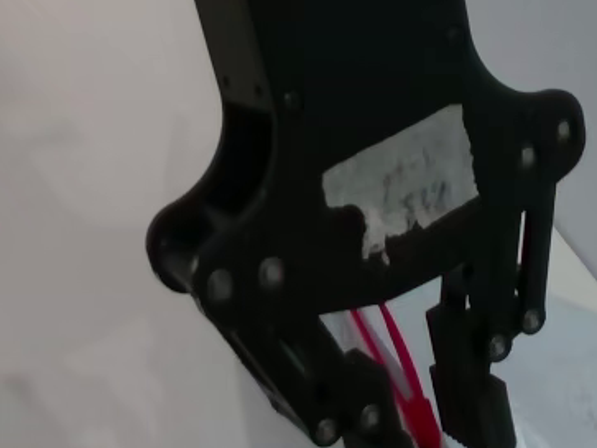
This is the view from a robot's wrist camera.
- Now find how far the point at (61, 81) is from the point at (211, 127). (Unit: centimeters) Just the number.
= 6.8
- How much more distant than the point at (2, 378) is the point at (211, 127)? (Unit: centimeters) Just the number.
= 12.7
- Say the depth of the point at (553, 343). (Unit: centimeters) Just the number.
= 44.1
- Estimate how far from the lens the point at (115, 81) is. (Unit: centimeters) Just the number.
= 44.6
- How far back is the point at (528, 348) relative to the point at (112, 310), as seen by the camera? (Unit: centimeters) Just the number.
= 7.5
